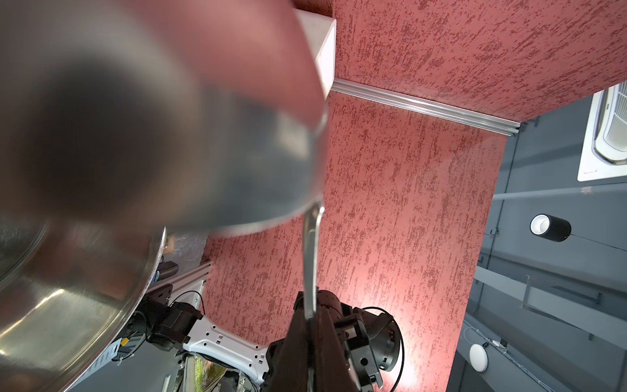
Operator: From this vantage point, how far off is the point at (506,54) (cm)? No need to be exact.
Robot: 51 cm
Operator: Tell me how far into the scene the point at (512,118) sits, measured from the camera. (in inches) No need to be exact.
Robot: 29 in
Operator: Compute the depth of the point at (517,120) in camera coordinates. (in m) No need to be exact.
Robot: 0.73 m
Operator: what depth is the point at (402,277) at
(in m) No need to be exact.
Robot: 0.78 m
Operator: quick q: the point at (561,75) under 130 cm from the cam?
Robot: Yes
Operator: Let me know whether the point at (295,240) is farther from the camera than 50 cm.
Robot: Yes
